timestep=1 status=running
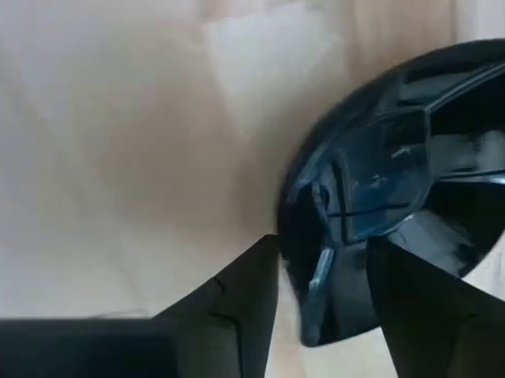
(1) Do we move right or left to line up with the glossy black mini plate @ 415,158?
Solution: right
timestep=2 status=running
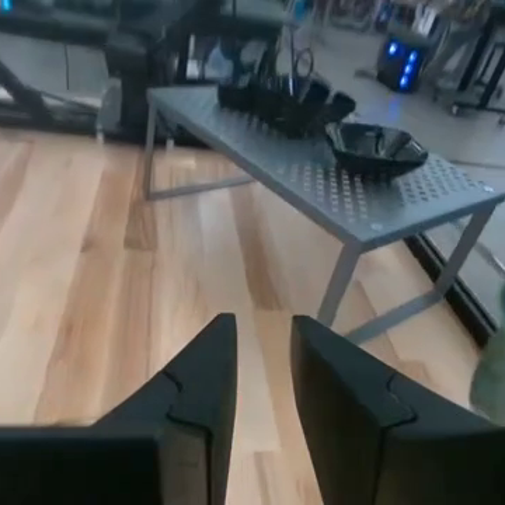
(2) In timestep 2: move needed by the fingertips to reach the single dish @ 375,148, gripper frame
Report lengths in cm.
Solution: right 12.4 centimeters, then up 0.6 centimeters, then forward 31.2 centimeters
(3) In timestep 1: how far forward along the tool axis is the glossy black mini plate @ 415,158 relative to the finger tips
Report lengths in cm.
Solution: 0.7 centimeters
